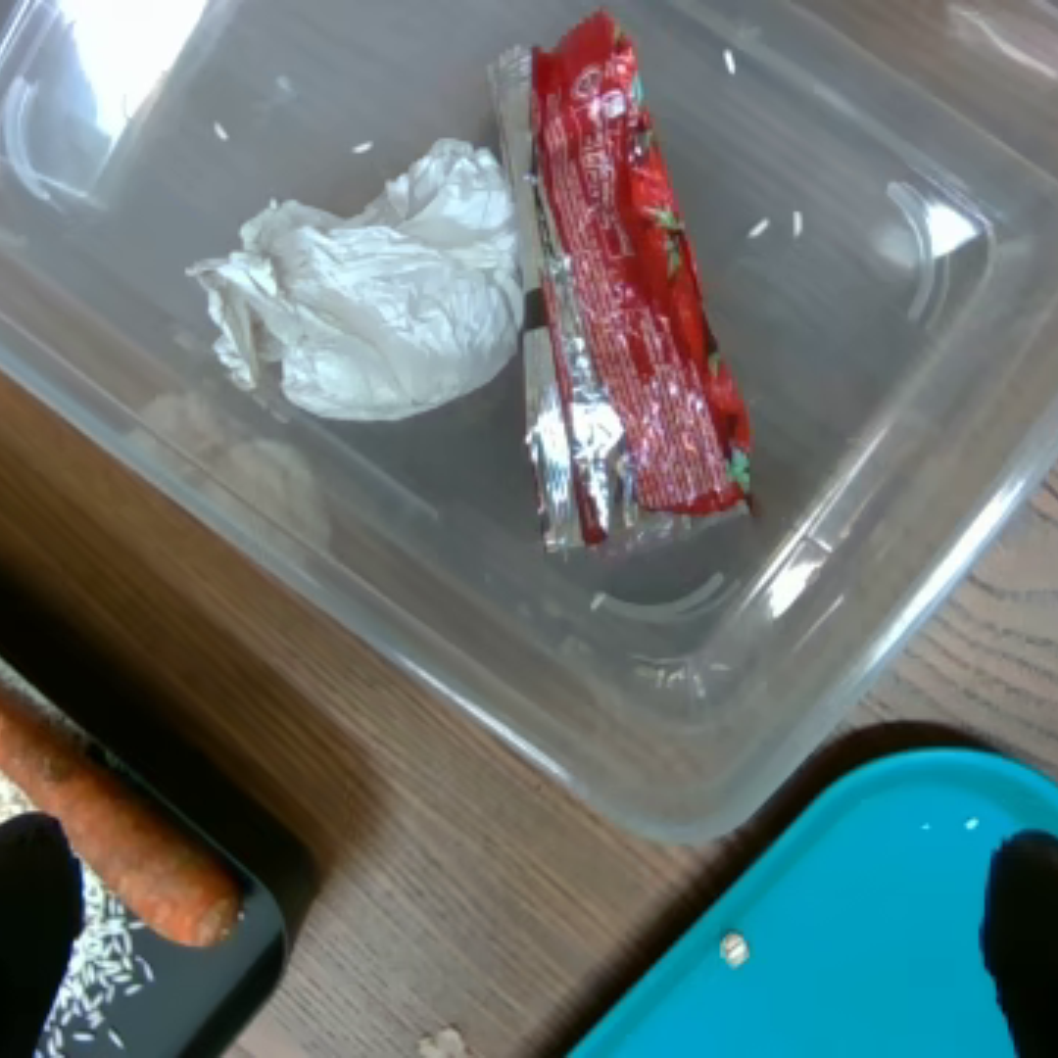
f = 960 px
Question: Determine the 3D coordinates of the white tissue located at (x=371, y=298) in the camera frame, defined as x right, y down, z forward, and express them in m.
Answer: (-0.042, -0.061, 0.249)

Question: Find the carrot in the camera frame (x right, y down, z forward) and report its coordinates in m.
Answer: (-0.113, 0.103, 0.289)

